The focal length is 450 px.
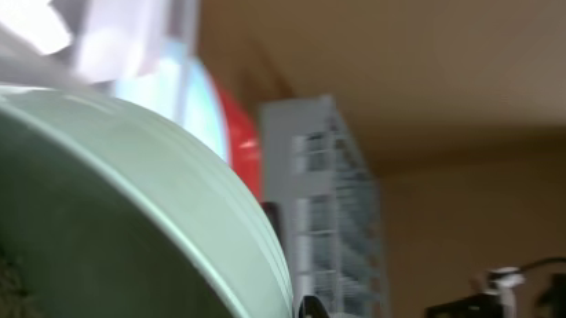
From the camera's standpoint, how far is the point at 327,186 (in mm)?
595

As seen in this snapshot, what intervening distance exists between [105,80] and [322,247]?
378 millimetres

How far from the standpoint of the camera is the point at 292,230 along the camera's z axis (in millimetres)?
591

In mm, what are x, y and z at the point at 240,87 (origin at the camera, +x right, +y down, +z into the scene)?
(-51, -86, 540)

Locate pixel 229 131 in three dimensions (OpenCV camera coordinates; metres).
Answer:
(-0.059, -0.030, 0.495)

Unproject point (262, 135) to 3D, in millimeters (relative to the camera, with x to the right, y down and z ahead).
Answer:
(-29, -33, 641)

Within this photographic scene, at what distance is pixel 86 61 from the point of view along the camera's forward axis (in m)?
0.280

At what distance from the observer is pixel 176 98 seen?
24.2 centimetres

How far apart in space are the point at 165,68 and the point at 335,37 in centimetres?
40.6

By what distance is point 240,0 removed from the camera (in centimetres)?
57.2

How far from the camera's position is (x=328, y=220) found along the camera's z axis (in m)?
0.582

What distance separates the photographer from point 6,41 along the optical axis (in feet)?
0.780

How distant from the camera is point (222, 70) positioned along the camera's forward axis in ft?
1.644

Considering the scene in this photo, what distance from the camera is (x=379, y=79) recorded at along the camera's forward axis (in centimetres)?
69.3
